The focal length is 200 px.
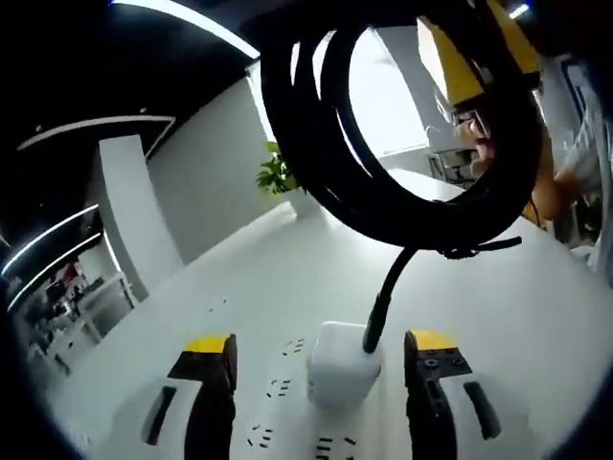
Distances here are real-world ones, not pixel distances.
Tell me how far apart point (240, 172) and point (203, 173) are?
64.5 centimetres

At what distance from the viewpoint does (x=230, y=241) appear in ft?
3.255

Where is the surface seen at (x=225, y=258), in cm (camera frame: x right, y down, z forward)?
(-33.6, 6.3, 70.2)

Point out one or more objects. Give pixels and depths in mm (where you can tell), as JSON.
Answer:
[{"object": "white charger", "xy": [340, 369]}, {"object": "thick coil", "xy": [335, 163]}, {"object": "white desk", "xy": [536, 316]}, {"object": "white power strip", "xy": [273, 426]}, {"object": "potted plant", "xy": [278, 172], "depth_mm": 836}]

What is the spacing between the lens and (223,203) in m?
2.528

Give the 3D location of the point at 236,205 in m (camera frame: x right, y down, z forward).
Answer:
(-1.049, -0.472, 2.501)

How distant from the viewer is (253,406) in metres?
0.134

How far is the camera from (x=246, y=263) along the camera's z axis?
54.6 cm

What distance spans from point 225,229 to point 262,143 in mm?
1303

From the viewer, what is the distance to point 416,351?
0.251 ft

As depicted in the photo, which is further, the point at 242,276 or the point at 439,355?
the point at 242,276

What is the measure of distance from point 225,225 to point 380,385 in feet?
9.418

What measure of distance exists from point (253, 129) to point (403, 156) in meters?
1.758

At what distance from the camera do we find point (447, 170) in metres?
1.574

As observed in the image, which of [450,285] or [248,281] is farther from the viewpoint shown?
[248,281]

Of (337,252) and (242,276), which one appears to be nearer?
(337,252)

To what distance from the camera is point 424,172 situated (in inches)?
75.57

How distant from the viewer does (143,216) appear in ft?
5.929
